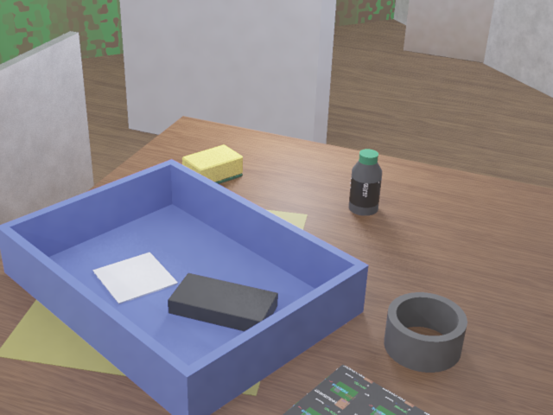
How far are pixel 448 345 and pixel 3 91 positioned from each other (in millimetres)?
928

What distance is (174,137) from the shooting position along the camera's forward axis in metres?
1.48

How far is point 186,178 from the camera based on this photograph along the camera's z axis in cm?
119.6

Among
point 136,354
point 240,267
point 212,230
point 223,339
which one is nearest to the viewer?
point 136,354

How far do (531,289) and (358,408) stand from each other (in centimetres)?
37.6

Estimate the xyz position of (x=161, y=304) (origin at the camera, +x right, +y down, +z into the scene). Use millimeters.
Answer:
(-153, 129, 1023)

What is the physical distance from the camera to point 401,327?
92.8cm

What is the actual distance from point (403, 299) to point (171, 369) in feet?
1.04

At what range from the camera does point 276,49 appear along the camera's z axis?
280.2 centimetres

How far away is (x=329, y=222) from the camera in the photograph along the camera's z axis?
122.3cm

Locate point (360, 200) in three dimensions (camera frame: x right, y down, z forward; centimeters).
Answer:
(13.4, -1.2, 123.1)

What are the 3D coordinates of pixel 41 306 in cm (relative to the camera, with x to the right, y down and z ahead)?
(-30.9, 13.0, 101.6)

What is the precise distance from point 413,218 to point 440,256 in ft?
0.36

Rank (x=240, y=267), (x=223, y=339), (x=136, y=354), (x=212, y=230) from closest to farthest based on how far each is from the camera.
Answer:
(x=136, y=354) → (x=223, y=339) → (x=240, y=267) → (x=212, y=230)

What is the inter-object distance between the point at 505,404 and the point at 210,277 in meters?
0.40

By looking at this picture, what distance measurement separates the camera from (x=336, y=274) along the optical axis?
102.2cm

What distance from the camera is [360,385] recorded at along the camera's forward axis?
87.7cm

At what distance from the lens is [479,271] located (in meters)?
1.12

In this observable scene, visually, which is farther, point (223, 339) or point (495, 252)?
point (495, 252)

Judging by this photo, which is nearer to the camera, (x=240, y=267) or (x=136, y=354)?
(x=136, y=354)

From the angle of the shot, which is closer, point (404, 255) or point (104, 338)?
point (104, 338)

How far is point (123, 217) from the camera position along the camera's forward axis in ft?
3.88
